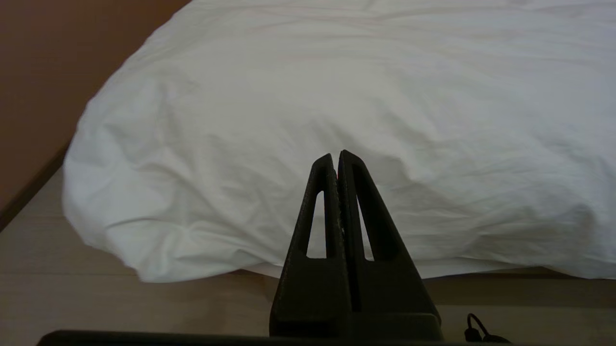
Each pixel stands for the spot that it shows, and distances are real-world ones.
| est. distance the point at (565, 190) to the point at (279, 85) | 0.338 m |
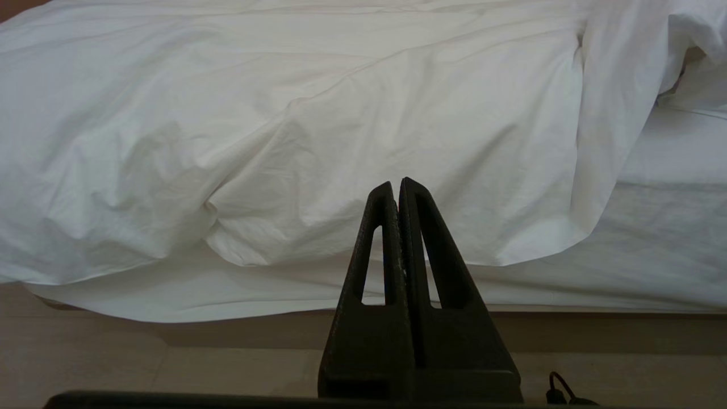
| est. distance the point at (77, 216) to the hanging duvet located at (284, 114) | 0.246 m |
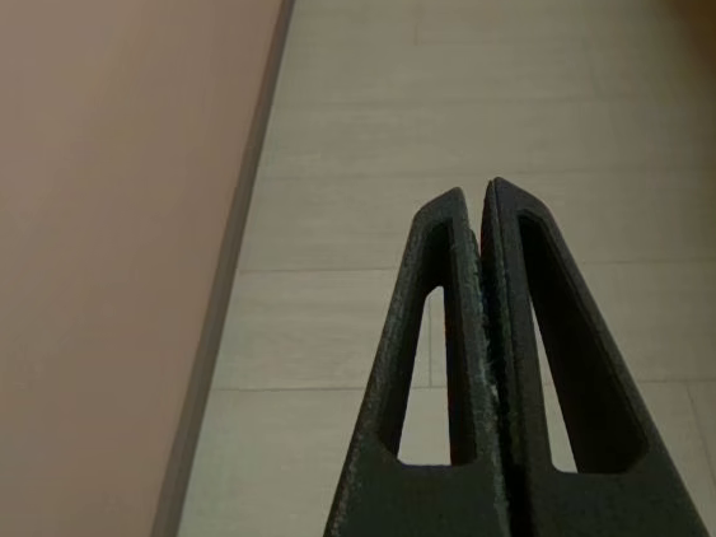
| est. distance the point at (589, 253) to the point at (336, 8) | 0.809 m |
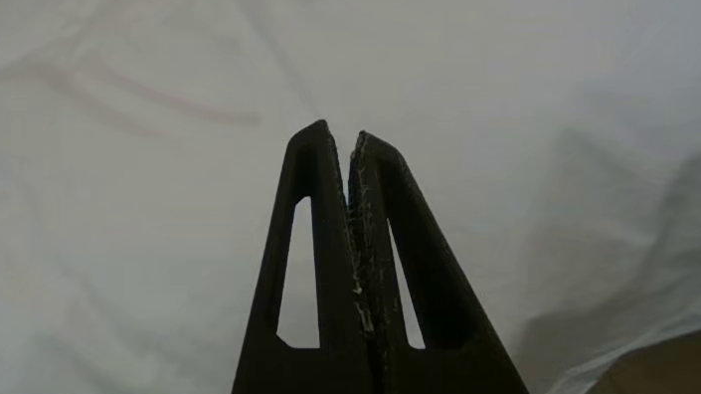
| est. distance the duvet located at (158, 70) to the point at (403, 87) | 0.258 m |
